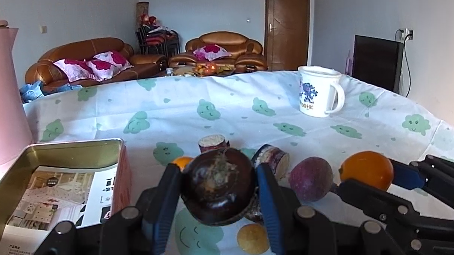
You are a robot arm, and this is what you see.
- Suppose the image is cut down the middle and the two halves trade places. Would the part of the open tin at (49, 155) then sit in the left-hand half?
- No.
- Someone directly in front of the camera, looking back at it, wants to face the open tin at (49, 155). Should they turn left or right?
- Right.
